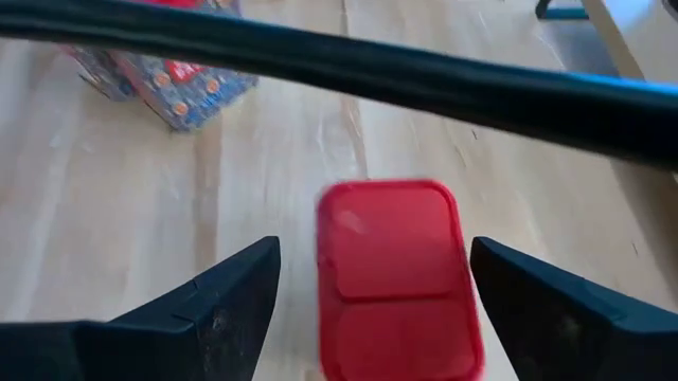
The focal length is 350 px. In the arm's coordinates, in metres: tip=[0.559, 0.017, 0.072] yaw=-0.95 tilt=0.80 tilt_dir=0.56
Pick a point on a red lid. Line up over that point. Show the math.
Red lid: pixel (398, 319)
Going straight down, the gripper lands at: (375, 251)
Offset right in the picture ≈ 0.005 m
Offset up in the picture ≈ -0.021 m
Picture right, in the arm's axes = (cos(yaw), sin(yaw)) = (cos(-0.95), sin(-0.95)) = (0.582, -0.813)
Picture up, in the arm's axes = (-sin(yaw), cos(yaw)) = (0.813, 0.582)
Move = offset right × picture right + offset up × picture up = 0.005 × (0.582, -0.813) + (-0.021) × (0.813, 0.582) = (-0.014, -0.016) m
Target = tip + move = (0.559, 0.017) + (-0.014, -0.016) = (0.545, 0.001) m
Distance to move = √((-0.014)² + (-0.016)²) = 0.021 m
Already lined up (within 0.02 m)? 0.021 ≥ 0.02, so no
